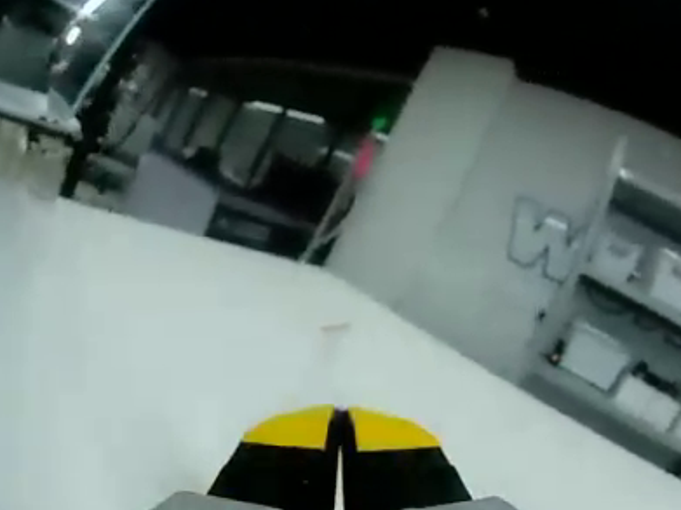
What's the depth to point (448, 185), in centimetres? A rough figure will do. Relative to the camera, point (448, 185) sits at a depth of 277 cm.
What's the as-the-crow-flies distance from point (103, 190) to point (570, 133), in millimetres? Straight-line distance, point (103, 190) to point (570, 133): 3877 mm.
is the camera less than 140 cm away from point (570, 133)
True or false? False.
